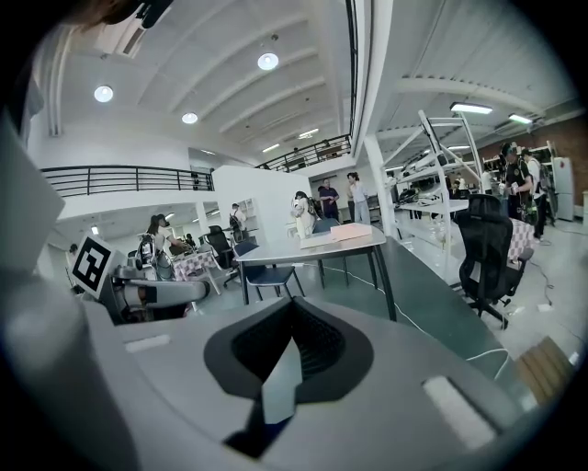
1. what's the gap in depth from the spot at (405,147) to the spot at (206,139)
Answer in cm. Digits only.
391
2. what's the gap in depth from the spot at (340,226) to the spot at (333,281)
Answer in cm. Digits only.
53
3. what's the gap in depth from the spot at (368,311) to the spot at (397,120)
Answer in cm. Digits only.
116
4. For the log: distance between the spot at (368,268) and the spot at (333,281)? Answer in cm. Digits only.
58
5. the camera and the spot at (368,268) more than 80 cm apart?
Yes.
